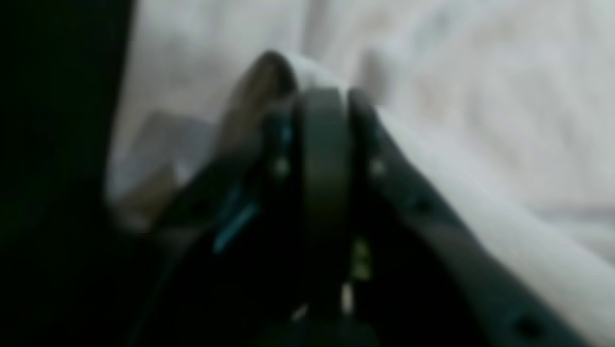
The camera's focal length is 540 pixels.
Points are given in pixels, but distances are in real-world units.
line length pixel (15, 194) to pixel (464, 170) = 138 mm
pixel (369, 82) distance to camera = 176 mm
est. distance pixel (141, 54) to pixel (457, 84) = 107 mm
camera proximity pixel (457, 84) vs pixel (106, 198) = Pixel (106, 198)
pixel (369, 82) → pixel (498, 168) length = 59 mm
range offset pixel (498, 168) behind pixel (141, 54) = 45 mm
